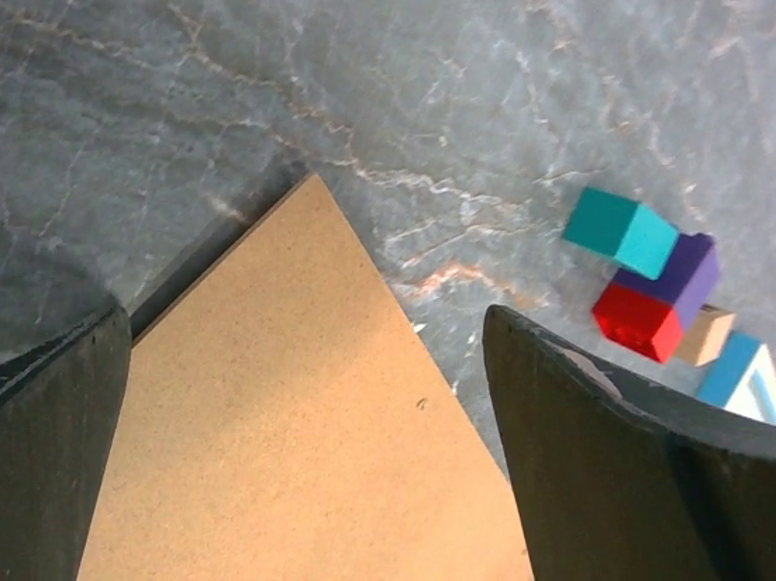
1. Which is the shorter reach from the fingertips, the tan cube or the teal block?
The teal block.
